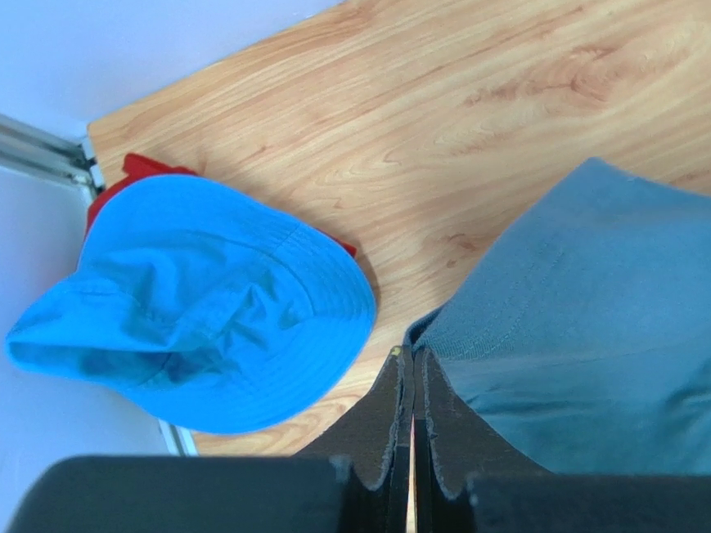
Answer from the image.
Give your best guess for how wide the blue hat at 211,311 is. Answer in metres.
0.214 metres

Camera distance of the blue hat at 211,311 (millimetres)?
358 millimetres

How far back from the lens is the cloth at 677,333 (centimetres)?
39.0 centimetres

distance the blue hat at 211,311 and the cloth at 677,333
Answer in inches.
13.1 inches

